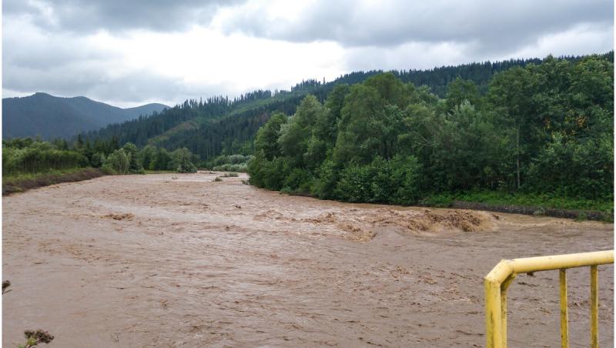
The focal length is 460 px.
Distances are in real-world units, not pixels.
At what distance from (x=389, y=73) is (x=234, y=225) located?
2254 centimetres

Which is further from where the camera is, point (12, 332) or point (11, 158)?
point (11, 158)

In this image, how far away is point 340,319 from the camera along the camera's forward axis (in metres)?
9.32

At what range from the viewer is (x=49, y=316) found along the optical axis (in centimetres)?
952

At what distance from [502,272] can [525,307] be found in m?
8.86

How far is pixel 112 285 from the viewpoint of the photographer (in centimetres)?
1179

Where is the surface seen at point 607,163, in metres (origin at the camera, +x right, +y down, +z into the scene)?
(17.44, -0.60, 26.64)

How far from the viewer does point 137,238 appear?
18750 millimetres

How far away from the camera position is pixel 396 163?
34.9 meters

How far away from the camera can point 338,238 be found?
64.2ft

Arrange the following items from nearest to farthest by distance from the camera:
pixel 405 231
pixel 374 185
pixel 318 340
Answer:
pixel 318 340, pixel 405 231, pixel 374 185

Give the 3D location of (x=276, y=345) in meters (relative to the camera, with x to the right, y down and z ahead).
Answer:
(-0.56, 3.01, 8.05)

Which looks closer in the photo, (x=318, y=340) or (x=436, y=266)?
(x=318, y=340)

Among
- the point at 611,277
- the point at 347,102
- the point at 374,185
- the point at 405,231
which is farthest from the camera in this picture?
the point at 347,102

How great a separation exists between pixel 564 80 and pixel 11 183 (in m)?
47.5

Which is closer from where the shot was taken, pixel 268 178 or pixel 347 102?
pixel 347 102

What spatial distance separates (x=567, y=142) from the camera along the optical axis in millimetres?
28375

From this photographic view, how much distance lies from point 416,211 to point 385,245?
475 inches

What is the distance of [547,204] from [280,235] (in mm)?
17523

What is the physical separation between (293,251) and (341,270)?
10.6 ft

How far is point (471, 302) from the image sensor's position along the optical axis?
1053 centimetres

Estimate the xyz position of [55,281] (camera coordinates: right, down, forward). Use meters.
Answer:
(-6.71, 2.86, 12.19)

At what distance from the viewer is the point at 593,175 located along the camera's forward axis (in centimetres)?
2700
